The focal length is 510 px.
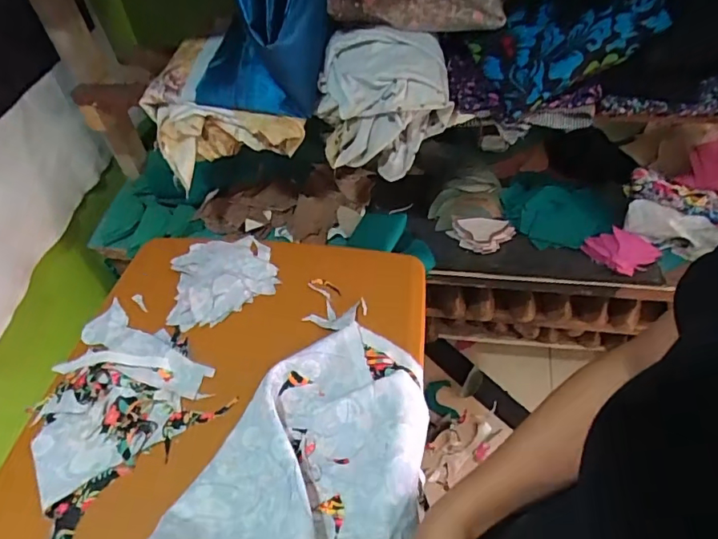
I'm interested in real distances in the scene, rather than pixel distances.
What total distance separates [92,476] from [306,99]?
564mm

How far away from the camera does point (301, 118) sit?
0.754 m

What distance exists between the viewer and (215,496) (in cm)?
54.6

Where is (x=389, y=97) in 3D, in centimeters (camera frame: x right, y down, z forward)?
(4.2, -23.8, 71.3)

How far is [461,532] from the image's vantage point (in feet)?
1.232

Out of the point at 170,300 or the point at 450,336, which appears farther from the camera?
the point at 450,336

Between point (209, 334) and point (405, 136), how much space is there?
0.405 m

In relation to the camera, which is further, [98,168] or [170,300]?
[98,168]

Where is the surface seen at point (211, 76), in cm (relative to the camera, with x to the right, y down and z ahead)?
(-22.2, -29.1, 77.4)

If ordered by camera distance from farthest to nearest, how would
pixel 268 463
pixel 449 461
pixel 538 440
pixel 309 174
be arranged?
pixel 449 461, pixel 309 174, pixel 268 463, pixel 538 440

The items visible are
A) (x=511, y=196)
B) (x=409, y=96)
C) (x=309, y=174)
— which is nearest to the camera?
(x=409, y=96)

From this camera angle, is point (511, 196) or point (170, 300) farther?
point (511, 196)

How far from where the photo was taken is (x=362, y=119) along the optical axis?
0.749 meters

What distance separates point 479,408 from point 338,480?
2.972ft

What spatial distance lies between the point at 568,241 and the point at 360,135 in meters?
0.429

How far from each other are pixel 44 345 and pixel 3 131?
0.387 metres

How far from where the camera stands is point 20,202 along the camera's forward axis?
36.41 inches

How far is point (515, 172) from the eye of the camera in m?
1.053

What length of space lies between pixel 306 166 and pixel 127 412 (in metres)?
0.627

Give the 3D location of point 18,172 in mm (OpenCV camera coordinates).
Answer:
(-615, -175, 929)

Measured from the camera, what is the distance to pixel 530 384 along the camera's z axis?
1499mm

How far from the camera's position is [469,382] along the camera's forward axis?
1.411m

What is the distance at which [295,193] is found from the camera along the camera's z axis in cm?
105.2
